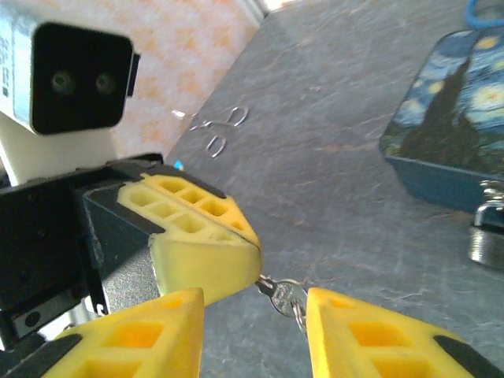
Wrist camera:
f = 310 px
Q: Is the key @ [279, 295] inside 5cm of the manipulator's finger tips? Format: JSON
A: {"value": true}
Q: Left of the end effector or right of it, where's the padlock @ [488, 232]? Format: JSON
A: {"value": "right"}
Q: How far away along the pointing direction is the padlock @ [488, 232] from the gripper fingertips? (Unit: centimeters) Format: JSON
A: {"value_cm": 10.6}
